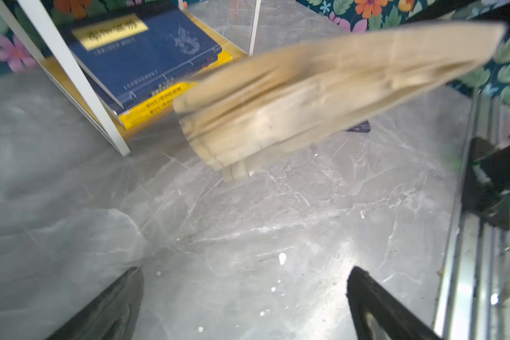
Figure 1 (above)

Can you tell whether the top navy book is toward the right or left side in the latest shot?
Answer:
Left
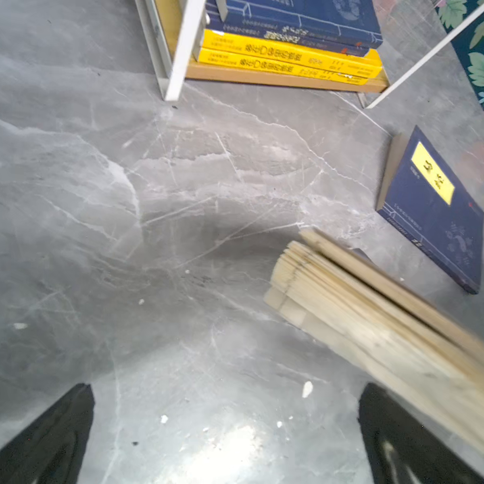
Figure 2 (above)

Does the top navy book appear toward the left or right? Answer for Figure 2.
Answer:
Right
